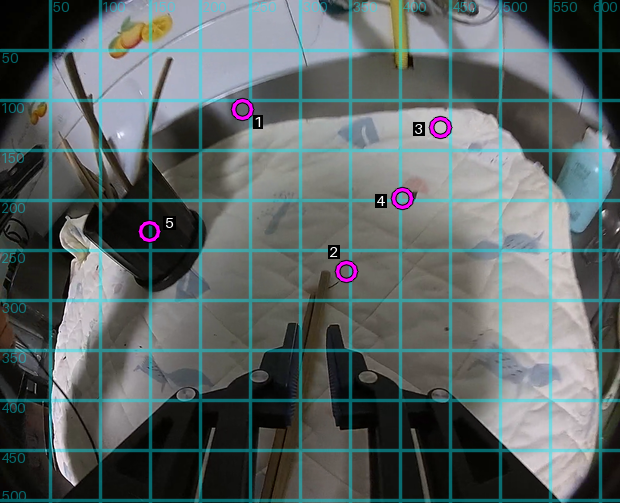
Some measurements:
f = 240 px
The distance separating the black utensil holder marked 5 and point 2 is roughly 180 millimetres.
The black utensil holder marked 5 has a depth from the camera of 181 millimetres.
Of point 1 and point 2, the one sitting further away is point 1.
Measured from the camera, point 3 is 232 millimetres away.
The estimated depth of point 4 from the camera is 207 millimetres.
